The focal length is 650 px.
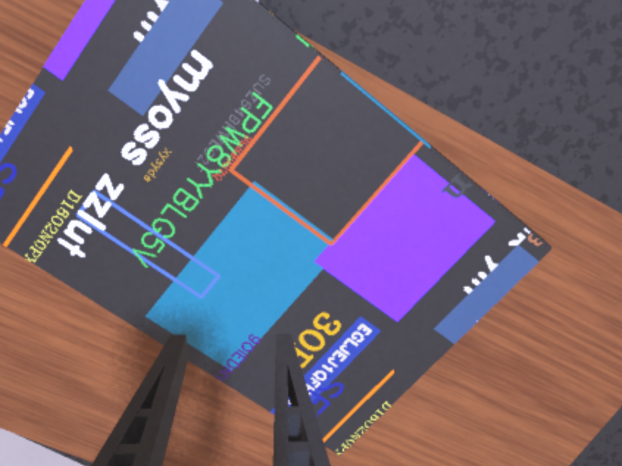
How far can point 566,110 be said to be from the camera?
312 mm

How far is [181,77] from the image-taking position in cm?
28.7

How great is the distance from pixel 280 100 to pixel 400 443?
0.215 meters

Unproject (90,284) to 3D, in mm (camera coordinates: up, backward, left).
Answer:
(-26, -324, 111)

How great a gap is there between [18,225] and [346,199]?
0.158 metres

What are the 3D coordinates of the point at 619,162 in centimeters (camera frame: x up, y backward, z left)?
(3.5, -32.3, -15.2)

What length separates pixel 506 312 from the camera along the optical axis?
352 mm

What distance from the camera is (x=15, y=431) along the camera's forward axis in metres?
0.369

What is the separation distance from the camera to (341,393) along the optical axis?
35.5 centimetres

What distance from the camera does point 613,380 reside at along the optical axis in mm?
372

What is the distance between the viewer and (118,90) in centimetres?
28.8

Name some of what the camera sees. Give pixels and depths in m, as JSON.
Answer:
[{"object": "book", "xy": [244, 200], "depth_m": 0.310}]

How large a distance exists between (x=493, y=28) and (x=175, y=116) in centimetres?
14.9

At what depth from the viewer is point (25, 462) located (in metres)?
0.752
